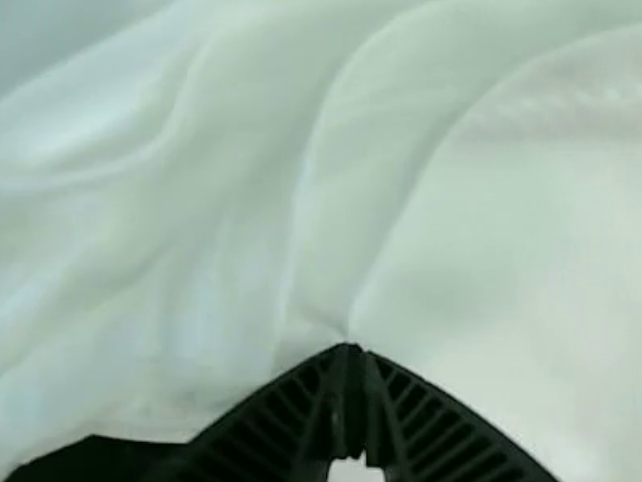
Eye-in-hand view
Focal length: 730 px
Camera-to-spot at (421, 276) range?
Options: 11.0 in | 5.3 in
5.3 in
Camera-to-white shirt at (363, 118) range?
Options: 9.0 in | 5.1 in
5.1 in
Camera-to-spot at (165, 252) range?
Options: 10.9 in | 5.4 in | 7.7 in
5.4 in
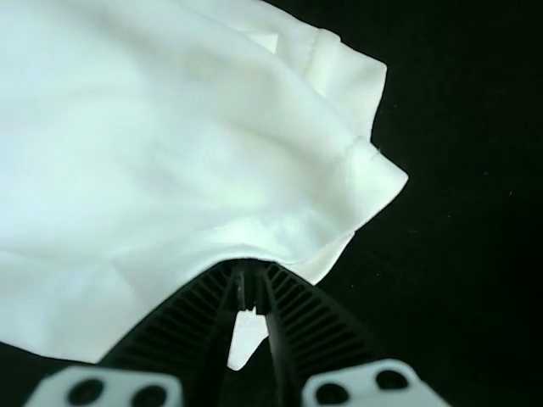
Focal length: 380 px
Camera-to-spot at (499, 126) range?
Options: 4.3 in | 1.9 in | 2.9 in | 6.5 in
6.5 in
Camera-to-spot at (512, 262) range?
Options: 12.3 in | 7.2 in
7.2 in
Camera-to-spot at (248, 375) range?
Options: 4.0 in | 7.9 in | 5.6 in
7.9 in
